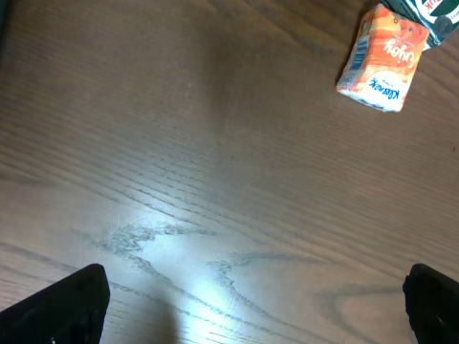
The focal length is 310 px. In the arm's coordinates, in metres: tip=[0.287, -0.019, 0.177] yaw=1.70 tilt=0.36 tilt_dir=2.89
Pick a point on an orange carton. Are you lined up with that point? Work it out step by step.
Orange carton: at (376, 80)
Where the gripper would land: (222, 185)
Offset right in the image ~ 0.123 m
Offset up in the image ~ 0.091 m
Image right, in the arm's axes = (cos(yaw), sin(yaw)) = (cos(1.70), sin(1.70)) = (-0.129, 0.992)
Image up, in the arm's axes = (-sin(yaw), cos(yaw)) = (-0.992, -0.129)
Move = offset right * image right + offset up * image up = 0.123 * (-0.129, 0.992) + 0.091 * (-0.992, -0.129) = (-0.106, 0.110) m
New position = tip + move = (0.287, -0.019) + (-0.106, 0.110) = (0.181, 0.091) m
Distance to move = sqrt((-0.106)**2 + 0.110**2) = 0.153 m
Lined up (within 0.02 m)? 0.153 >= 0.02, so no
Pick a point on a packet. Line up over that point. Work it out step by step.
Packet: at (441, 14)
Where the gripper would land: (222, 185)
Offset right in the image ~ 0.178 m
Offset up in the image ~ 0.146 m
Image right, in the arm's axes = (cos(yaw), sin(yaw)) = (cos(1.70), sin(1.70)) = (-0.129, 0.992)
Image up, in the arm's axes = (-sin(yaw), cos(yaw)) = (-0.992, -0.129)
Move = offset right * image right + offset up * image up = 0.178 * (-0.129, 0.992) + 0.146 * (-0.992, -0.129) = (-0.168, 0.158) m
New position = tip + move = (0.287, -0.019) + (-0.168, 0.158) = (0.119, 0.139) m
Distance to move = sqrt((-0.168)**2 + 0.158**2) = 0.231 m
Already lined up (within 0.02 m)? 0.231 >= 0.02, so no
